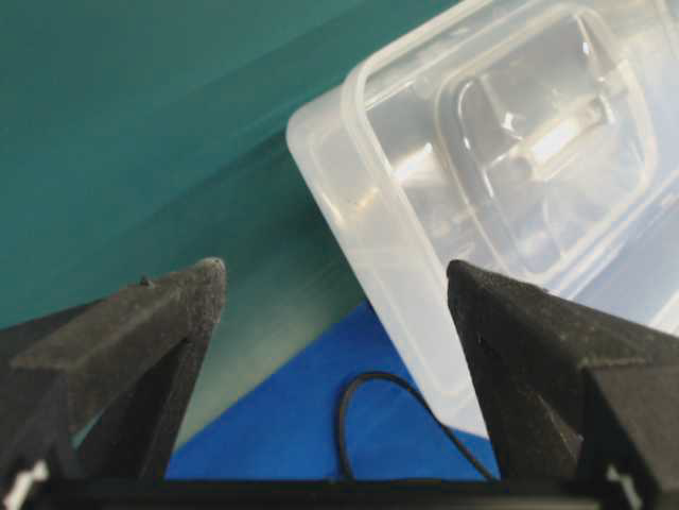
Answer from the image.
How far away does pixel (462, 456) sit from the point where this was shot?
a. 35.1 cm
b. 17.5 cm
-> a.
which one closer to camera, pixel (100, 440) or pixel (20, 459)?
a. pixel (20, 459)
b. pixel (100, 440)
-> a.
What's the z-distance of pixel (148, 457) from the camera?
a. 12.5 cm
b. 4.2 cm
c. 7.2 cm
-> a.
